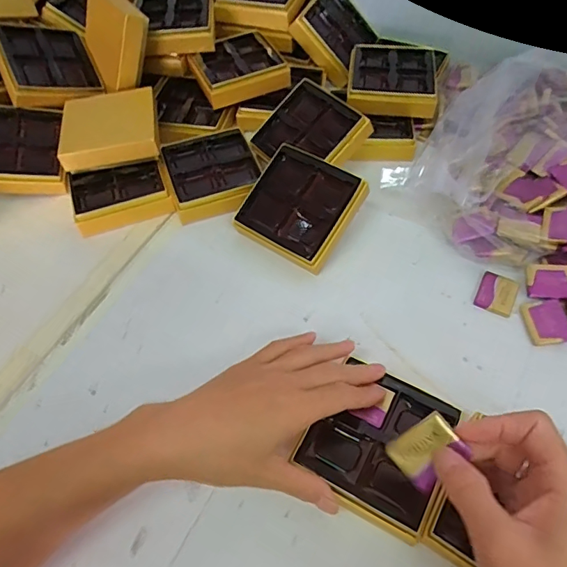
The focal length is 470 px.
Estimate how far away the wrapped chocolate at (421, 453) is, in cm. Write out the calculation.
Edges: (401, 471), (452, 429)
Real size ≈ 3.9 cm
Size in pixels = sqrt((452 - 401)^2 + (471 - 429)^2) = 66 px
Distance = focal length * real size / size in pixels = 470 * 3.9 / 66 = 27.8 cm
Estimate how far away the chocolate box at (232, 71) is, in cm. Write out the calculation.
Edges: (197, 82), (280, 54)
Real size ≈ 10.3 cm
Size in pixels = sqrt((280 - 197)^2 + (82 - 54)^2) = 88 px
Distance = focal length * real size / size in pixels = 470 * 10.3 / 88 = 55.0 cm
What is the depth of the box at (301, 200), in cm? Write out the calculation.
Edges: (327, 162), (272, 250)
Real size ≈ 10.0 cm
Size in pixels = sqrt((327 - 272)^2 + (250 - 162)^2) = 104 px
Distance = focal length * real size / size in pixels = 470 * 10.0 / 104 = 45.2 cm
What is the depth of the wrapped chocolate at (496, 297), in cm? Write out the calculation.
Edges: (477, 287), (515, 301)
Real size ≈ 3.6 cm
Size in pixels = sqrt((515 - 477)^2 + (301 - 287)^2) = 40 px
Distance = focal length * real size / size in pixels = 470 * 3.6 / 40 = 42.3 cm
